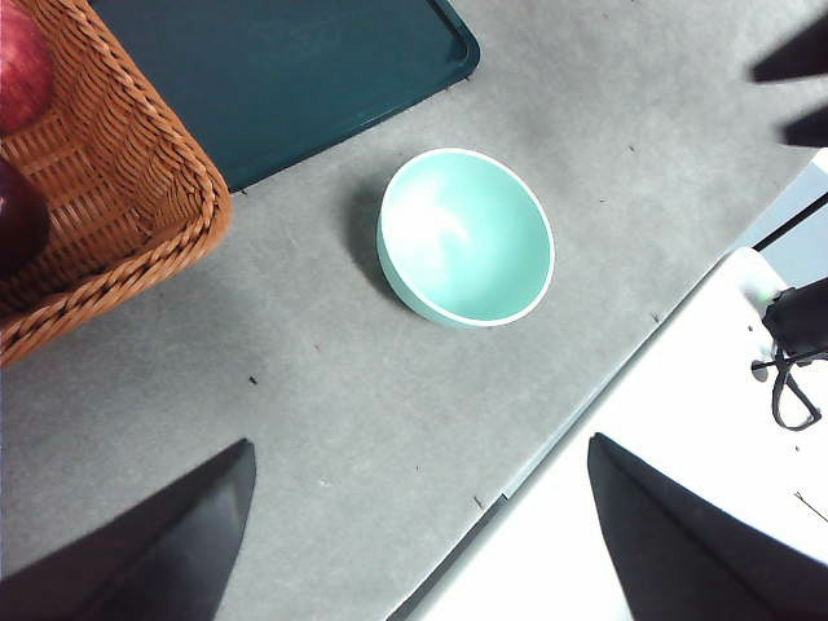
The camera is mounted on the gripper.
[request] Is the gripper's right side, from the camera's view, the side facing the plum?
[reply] no
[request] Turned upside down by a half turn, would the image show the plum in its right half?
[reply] yes
